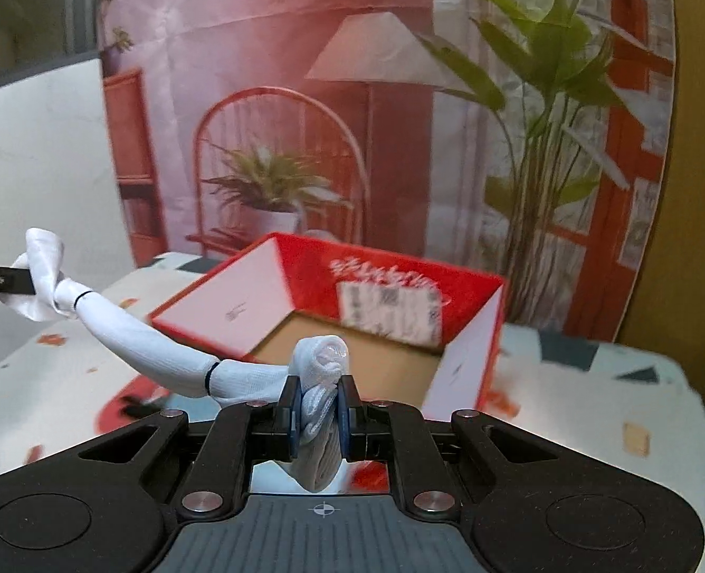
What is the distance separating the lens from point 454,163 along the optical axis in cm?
62.0

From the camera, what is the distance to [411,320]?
0.487 metres

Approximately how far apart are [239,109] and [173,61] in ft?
0.724

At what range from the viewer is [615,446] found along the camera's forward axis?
0.353m

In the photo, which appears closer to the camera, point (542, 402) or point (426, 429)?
point (426, 429)

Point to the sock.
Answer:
(163, 352)

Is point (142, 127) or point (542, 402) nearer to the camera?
point (542, 402)

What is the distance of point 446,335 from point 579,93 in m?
0.424

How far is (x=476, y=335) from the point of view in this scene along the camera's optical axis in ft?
1.284

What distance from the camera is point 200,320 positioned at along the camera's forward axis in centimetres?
41.1

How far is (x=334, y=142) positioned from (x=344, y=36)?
0.197m

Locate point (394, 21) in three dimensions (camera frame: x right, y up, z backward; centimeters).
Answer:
(7.7, 42.9, -53.4)

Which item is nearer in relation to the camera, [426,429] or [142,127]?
[426,429]

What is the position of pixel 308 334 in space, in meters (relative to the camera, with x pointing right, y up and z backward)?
(-0.059, -0.065, -0.530)

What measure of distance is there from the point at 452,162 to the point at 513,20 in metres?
0.265

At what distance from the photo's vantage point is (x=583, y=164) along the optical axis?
0.524 metres

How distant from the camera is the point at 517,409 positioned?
0.417m

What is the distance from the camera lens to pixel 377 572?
4.2 centimetres
